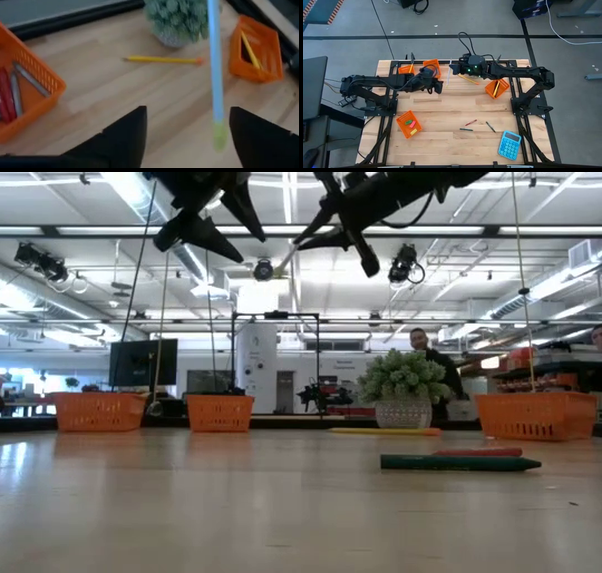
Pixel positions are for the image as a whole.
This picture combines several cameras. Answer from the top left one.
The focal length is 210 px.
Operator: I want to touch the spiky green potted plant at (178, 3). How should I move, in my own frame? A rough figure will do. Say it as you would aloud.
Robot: zero centimetres left, six centimetres up and twenty-eight centimetres forward
